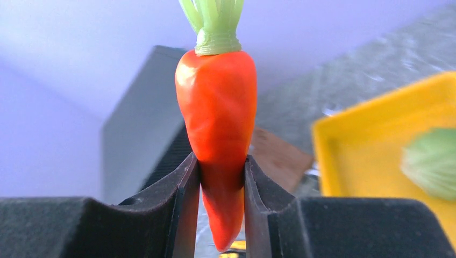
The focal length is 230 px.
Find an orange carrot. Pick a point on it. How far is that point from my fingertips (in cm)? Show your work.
Where the fingertips would meet: pixel (223, 157), depth: about 14.9 cm
Orange carrot: pixel (218, 107), depth: about 10.0 cm
Ahead = object depth - fingertip depth = 10.0 - 14.9 = -4.9 cm
Right of the fingertips: about 0.0 cm
Down from the fingertips: about -2.7 cm
Distance = sqrt(ahead^2 + right^2 + down^2) = sqrt((-4.9)^2 + 0.0^2 + (-2.7)^2) = 5.6 cm
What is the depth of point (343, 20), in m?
0.57
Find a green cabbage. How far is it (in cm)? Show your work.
Location: (433, 169)
Edges: (428, 131), (428, 192)
Apparent span = 192 - 131 = 61 px
Actual span: about 8.3 cm
Depth = focal length * actual span / apparent span = 230 * 8.3 / 61 = 31.3 cm
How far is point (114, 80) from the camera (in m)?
0.82
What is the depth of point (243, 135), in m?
0.11
